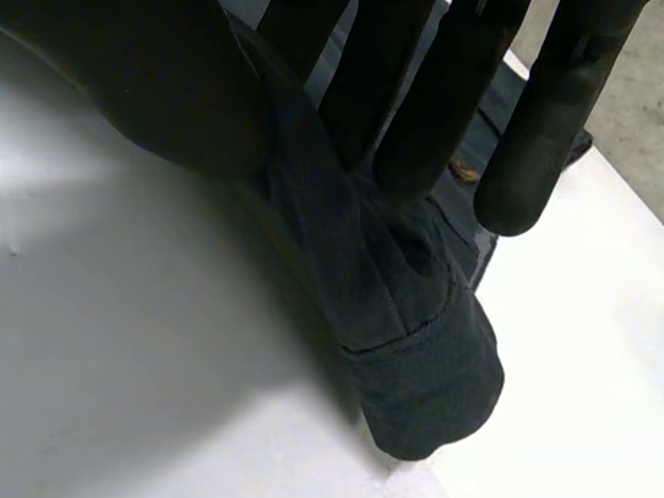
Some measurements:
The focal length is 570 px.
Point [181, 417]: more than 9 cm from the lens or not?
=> yes
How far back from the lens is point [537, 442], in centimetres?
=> 22.1 cm
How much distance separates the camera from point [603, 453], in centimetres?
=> 24.7 cm
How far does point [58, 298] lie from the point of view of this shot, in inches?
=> 5.3 in
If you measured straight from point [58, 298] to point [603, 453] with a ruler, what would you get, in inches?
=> 8.9 in
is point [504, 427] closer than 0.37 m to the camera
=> yes
